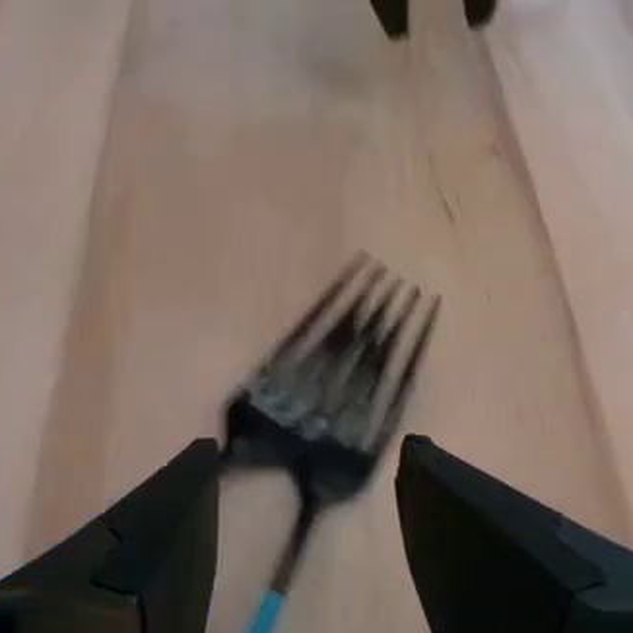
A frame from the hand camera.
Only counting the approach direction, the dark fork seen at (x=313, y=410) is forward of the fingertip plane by 40 millimeters.
